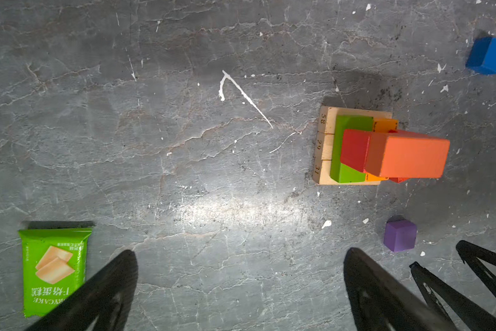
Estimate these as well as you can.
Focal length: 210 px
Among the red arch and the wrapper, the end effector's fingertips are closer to the red arch.
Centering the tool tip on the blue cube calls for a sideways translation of 10.6 in right.
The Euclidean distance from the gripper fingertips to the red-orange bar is 5.8 in.
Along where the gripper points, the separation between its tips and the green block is 4.7 in.
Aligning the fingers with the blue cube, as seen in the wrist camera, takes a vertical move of 2.4 in up.
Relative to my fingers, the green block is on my right.
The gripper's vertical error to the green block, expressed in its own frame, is 0.6 in up.
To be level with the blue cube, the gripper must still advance 7.1 in.
